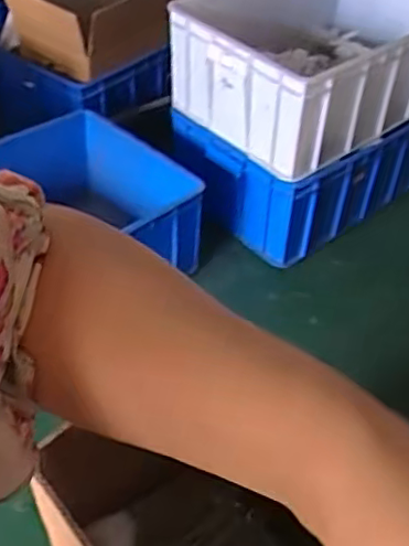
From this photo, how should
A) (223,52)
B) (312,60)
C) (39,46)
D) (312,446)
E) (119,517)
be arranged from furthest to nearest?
(39,46) → (312,60) → (223,52) → (119,517) → (312,446)

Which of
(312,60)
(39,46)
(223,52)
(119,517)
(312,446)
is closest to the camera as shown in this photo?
(312,446)

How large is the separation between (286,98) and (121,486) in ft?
2.449

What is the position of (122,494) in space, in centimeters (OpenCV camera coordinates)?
(-10.2, 28.0, 87.2)

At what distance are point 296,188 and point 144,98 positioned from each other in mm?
678

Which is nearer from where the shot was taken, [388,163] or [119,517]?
[119,517]

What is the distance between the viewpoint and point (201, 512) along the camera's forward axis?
2.870 ft

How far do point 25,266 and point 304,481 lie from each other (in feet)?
0.498

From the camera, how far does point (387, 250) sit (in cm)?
164.6

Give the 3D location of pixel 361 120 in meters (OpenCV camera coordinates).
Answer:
(0.322, -0.313, 1.360)

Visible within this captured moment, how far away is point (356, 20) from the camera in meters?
1.521

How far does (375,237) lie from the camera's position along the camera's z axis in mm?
1670

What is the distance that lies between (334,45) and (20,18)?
0.768m

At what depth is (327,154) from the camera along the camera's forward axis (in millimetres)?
1381

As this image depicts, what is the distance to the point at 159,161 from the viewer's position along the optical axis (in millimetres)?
1478

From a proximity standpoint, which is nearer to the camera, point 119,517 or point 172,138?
point 119,517

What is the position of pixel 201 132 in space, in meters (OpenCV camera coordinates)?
(-0.007, -0.313, 1.497)

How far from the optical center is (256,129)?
134.9cm

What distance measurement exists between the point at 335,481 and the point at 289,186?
1.232 m

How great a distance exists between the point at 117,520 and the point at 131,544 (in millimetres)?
34

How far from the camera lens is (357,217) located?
1554 mm

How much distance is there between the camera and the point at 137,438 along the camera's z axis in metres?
0.269

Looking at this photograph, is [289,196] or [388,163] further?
[388,163]
